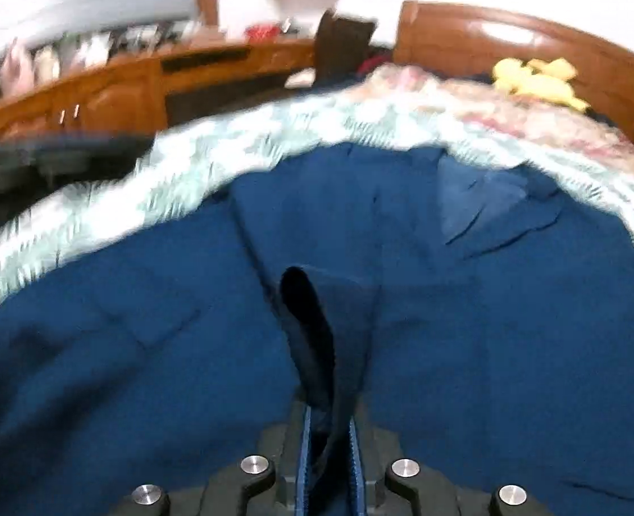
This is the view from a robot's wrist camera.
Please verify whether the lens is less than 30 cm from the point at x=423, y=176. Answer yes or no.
no
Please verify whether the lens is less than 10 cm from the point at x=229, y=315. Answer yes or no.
no
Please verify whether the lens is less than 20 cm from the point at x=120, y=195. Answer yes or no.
no
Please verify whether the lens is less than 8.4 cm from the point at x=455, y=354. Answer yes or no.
no
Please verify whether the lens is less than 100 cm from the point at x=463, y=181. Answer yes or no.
yes
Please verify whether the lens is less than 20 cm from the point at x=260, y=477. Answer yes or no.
yes
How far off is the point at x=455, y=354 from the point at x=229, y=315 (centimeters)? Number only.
12.7
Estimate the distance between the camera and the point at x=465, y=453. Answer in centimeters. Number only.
11.9
